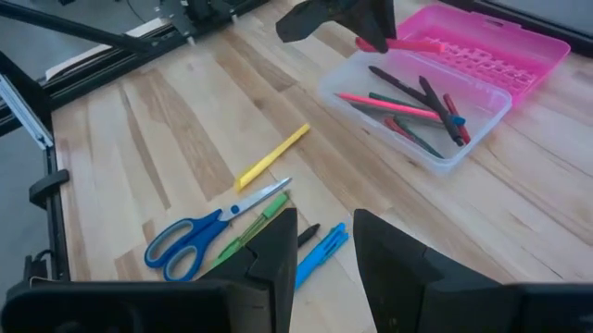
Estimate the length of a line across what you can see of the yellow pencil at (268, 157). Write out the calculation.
Physical size ~ 13.5 cm
Edge pixels: (235, 187), (308, 124)
Size in the image = sqrt((308 - 235)**2 + (187 - 124)**2) = 96 px
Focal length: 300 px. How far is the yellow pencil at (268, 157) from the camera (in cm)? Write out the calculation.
Depth = focal length * physical size / size in the image = 300 * 13.5 / 96 = 42.2 cm
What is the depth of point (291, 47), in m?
0.56
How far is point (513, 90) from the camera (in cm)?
39.9
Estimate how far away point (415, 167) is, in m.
0.36
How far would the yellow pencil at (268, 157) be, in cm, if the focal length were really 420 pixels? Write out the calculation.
Depth = focal length * physical size / size in the image = 420 * 13.5 / 96 = 59.1 cm
